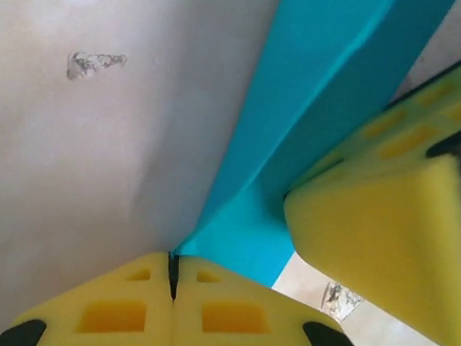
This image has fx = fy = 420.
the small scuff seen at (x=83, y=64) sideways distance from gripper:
left 19 mm
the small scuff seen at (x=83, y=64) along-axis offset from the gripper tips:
14 mm
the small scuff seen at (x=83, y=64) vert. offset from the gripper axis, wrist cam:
up 46 mm
